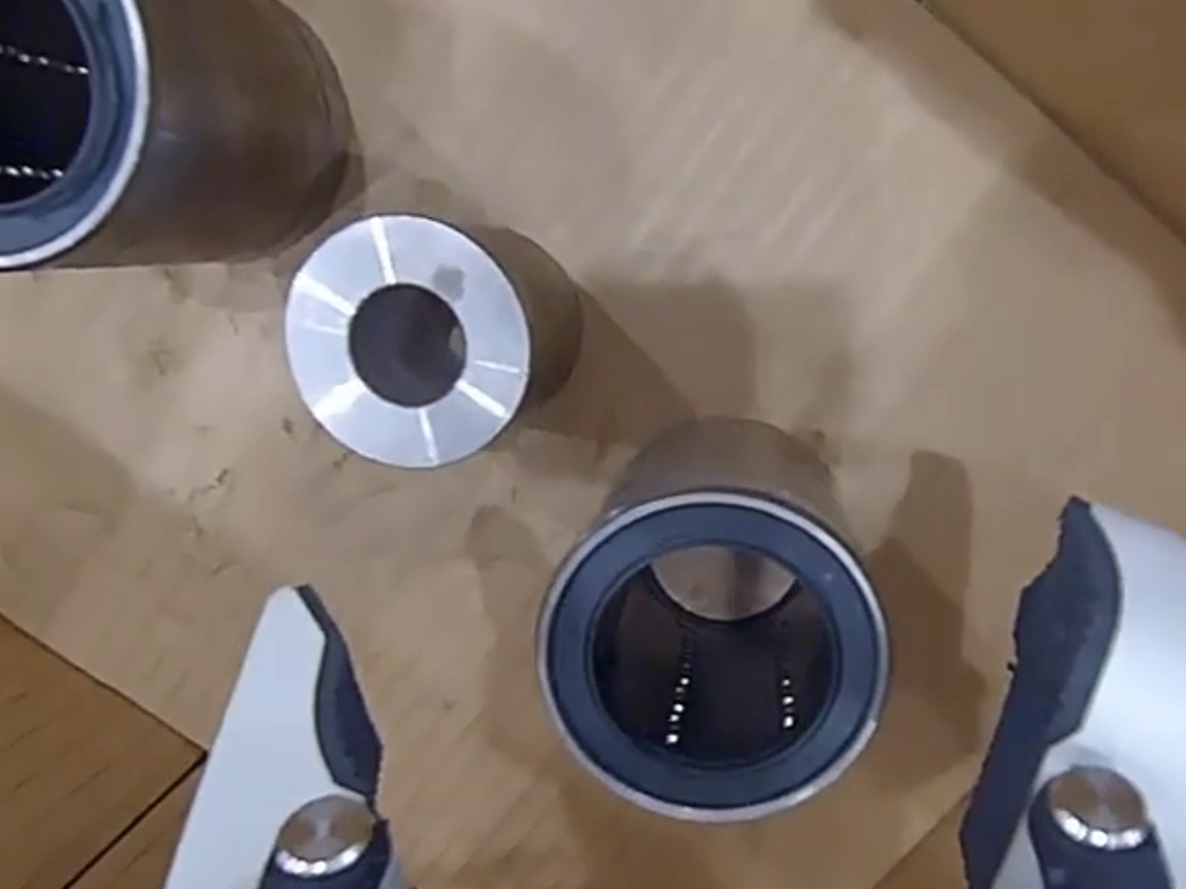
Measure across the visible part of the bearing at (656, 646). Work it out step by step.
True span ≈ 4.8 cm
Endpoints: (544, 691), (863, 566)
Span in pixels = sqrt((863 - 544)^2 + (691 - 566)^2) = 343 px
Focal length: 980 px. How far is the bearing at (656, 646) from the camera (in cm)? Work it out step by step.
Depth = focal length * true span / span in pixels = 980 * 4.8 / 343 = 13.7 cm
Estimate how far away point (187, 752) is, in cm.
22.1
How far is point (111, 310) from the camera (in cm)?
19.6
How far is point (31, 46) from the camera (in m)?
0.15
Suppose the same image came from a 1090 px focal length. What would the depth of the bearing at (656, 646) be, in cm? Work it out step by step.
Depth = focal length * true span / span in pixels = 1090 * 4.8 / 343 = 15.3 cm
